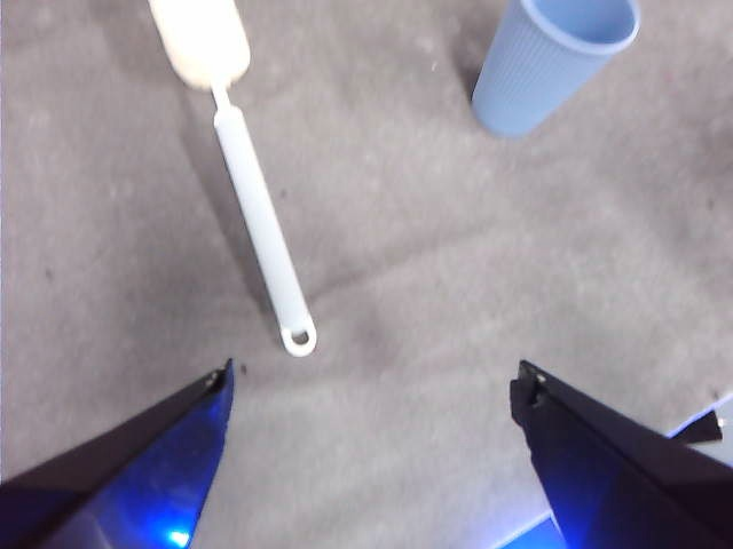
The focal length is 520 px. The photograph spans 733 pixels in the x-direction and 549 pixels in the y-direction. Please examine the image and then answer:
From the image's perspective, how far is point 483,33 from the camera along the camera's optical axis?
44.7 centimetres

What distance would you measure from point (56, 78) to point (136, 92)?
0.051 metres

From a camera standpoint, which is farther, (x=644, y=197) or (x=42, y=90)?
(x=644, y=197)

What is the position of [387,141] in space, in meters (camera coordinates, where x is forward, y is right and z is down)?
(0.385, 0.009, -0.100)

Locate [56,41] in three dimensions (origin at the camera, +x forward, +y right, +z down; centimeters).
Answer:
(35.8, -21.9, -16.1)

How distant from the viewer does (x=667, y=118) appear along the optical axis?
45.4cm

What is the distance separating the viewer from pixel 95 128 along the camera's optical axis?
1.116 feet

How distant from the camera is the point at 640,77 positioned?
0.467 metres

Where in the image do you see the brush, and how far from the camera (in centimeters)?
[246,195], 32.3 centimeters

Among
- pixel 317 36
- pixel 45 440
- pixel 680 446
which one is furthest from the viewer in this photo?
pixel 317 36

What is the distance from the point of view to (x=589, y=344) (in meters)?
0.357

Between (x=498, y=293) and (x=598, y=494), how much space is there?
1.011 feet

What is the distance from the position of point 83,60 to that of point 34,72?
0.102 ft

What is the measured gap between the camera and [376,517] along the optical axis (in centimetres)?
28.9

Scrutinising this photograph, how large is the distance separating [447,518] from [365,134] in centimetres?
32.9

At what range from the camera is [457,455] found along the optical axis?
0.085 m

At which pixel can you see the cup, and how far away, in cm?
[550,63], 33.2 cm

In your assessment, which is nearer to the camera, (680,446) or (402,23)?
(680,446)

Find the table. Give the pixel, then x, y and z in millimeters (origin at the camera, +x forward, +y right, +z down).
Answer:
[412, 285], at (346, 25, 7)

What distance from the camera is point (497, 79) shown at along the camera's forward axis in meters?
0.372
